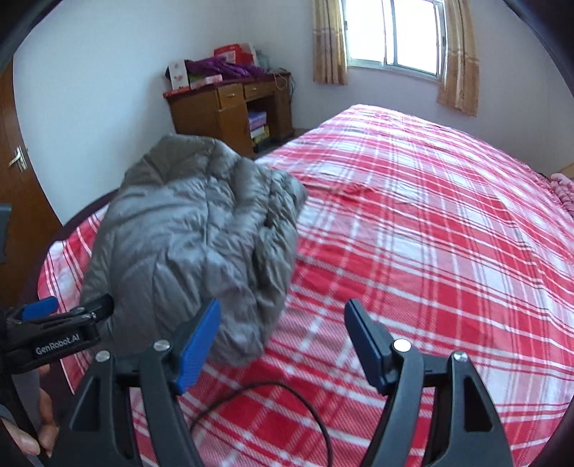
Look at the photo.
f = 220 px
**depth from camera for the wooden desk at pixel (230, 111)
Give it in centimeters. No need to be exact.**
141 cm

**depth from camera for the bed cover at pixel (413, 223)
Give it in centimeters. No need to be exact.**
30 cm

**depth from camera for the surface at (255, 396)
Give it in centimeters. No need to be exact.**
15 cm

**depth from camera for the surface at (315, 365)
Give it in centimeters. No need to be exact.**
17 cm

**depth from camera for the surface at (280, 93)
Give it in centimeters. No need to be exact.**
178 cm

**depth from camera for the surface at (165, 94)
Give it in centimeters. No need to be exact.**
123 cm

